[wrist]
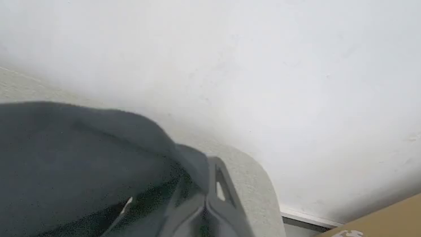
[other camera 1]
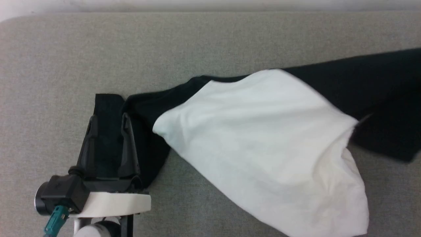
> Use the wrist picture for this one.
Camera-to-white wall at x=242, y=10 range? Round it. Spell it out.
Fifteen inches
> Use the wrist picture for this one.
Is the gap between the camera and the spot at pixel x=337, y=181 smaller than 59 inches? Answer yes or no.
Yes
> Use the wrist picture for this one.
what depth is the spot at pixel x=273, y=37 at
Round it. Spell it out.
Sixteen inches
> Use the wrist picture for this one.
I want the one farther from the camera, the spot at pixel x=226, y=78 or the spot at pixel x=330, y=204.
The spot at pixel x=330, y=204
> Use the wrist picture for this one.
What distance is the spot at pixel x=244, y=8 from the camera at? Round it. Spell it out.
Fifteen inches
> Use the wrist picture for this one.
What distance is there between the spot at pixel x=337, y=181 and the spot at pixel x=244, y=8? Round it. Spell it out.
Twenty inches
